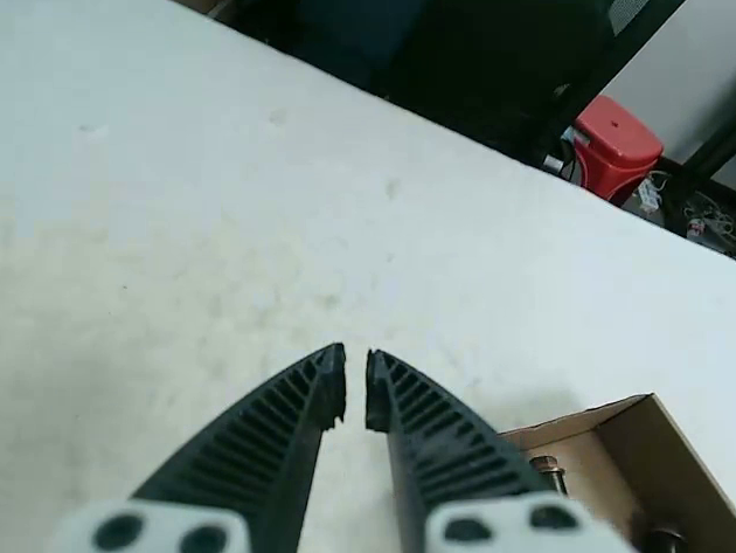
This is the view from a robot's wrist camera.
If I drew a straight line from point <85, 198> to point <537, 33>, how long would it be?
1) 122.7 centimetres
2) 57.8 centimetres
2
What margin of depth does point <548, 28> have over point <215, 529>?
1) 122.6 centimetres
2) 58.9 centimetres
2
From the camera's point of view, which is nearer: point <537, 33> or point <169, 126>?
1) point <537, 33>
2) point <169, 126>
2
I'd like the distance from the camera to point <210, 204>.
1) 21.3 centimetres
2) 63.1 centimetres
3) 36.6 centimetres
3
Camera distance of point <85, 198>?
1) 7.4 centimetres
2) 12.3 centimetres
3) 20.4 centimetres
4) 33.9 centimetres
4
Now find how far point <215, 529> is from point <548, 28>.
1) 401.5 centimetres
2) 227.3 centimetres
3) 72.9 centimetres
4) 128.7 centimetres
3
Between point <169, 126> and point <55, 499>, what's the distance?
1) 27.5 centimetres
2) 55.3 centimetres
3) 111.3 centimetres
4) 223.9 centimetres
1
